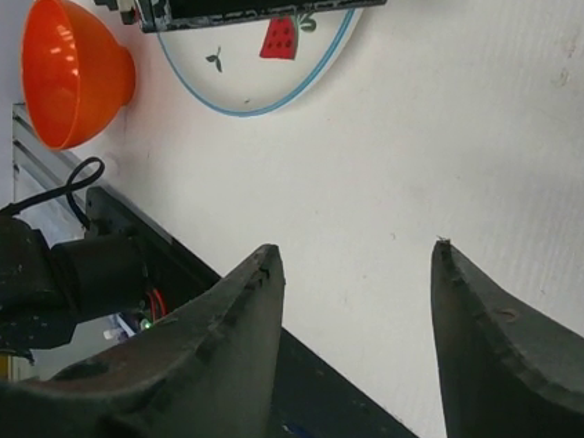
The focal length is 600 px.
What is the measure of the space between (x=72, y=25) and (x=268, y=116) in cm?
16.6

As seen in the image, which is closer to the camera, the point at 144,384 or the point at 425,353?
the point at 144,384

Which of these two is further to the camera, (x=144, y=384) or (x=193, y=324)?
(x=193, y=324)

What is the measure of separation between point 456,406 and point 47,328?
1.260 ft

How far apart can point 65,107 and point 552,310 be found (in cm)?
39.0

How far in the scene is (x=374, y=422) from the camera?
32.5 centimetres

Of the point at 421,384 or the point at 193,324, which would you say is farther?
the point at 421,384

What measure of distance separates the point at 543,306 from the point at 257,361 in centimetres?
16.9

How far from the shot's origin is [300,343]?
1.200 ft

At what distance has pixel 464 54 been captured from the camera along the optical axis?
0.25 metres

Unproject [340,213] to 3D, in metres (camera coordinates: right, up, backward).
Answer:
(0.027, 0.003, -0.321)

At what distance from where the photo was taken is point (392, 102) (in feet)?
0.93

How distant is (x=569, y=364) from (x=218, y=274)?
36.5 cm

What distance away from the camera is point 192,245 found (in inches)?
17.41

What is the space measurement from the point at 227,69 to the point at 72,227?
279 mm

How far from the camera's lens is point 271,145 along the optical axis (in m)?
0.36

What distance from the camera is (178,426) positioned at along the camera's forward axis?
0.07 m

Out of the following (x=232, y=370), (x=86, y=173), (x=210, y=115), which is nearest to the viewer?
(x=232, y=370)

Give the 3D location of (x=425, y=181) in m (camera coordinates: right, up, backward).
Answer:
(0.063, 0.018, -0.275)

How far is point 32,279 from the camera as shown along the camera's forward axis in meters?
0.42

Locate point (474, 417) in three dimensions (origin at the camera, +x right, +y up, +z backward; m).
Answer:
(0.029, -0.031, -0.092)

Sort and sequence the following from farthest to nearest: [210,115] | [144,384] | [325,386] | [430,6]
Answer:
[210,115], [325,386], [430,6], [144,384]

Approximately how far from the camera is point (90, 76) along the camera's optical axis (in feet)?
1.39
